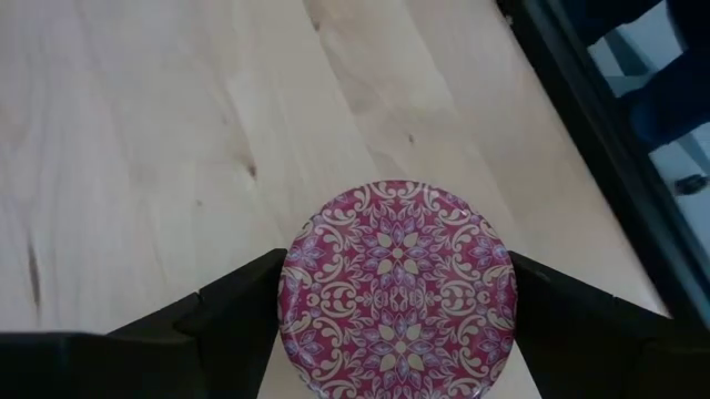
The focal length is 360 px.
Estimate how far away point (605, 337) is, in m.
0.07
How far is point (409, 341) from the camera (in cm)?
8.5
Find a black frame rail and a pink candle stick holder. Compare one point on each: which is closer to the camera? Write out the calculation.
Black frame rail: at (605, 144), depth ≈ 16.1 cm
Pink candle stick holder: at (396, 290), depth ≈ 8.8 cm
Comparison: 8.8 < 16.1
Answer: pink candle stick holder
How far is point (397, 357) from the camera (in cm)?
8.4
